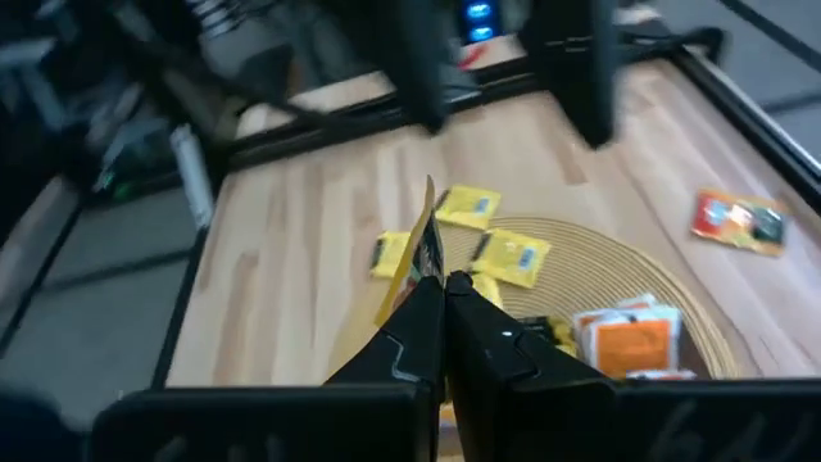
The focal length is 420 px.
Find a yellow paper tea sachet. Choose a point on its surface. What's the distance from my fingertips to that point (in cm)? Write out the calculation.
Where the fingertips would meet: pixel (448, 299), depth ≈ 10.9 cm
Yellow paper tea sachet: pixel (508, 258), depth ≈ 46.4 cm
Forward = object depth - fingertip depth = 46.4 - 10.9 = 35.5 cm
Right of the fingertips ≈ 10.1 cm
Down from the fingertips ≈ 1.6 cm
Distance = √(forward² + right² + down²) = √(35.5² + 10.1² + 1.6²) = 36.9 cm
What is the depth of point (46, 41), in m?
1.910
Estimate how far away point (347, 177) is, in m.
0.630
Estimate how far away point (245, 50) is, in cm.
250.1
